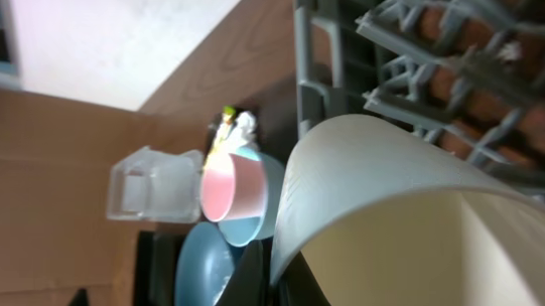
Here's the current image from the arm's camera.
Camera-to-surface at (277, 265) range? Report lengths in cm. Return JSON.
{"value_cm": 7.6}

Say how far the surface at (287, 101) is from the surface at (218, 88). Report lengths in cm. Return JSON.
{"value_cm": 23.2}

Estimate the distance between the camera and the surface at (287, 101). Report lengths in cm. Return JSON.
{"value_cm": 41.6}

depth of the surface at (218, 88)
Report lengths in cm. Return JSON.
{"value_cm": 60.6}

